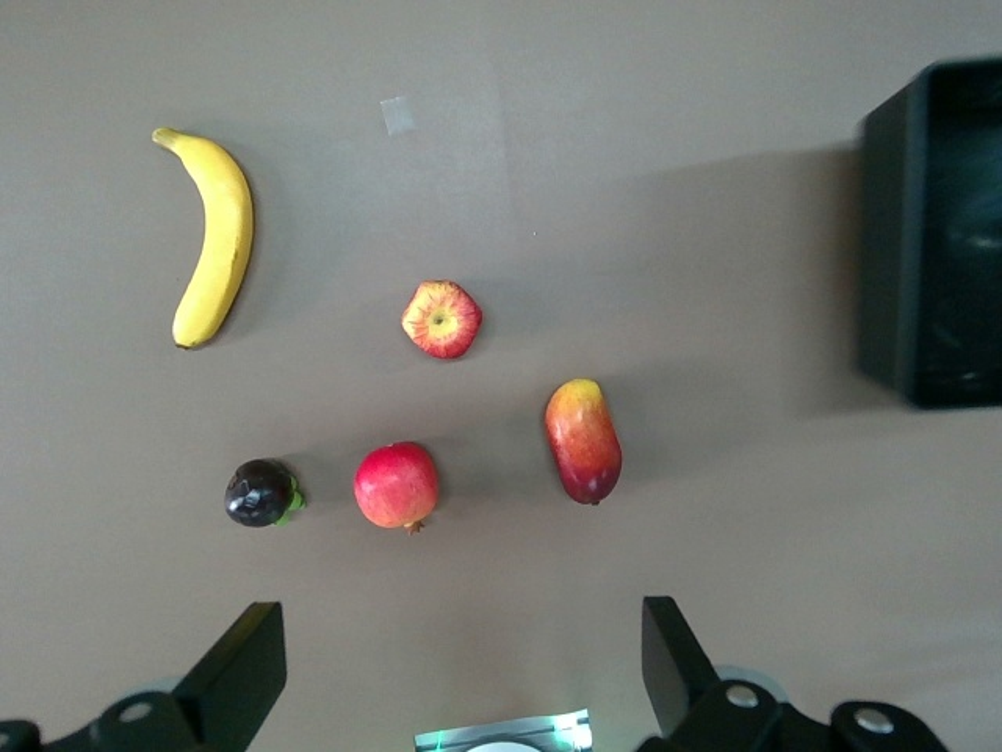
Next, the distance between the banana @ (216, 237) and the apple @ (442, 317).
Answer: 0.21 m
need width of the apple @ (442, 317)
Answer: 0.06 m
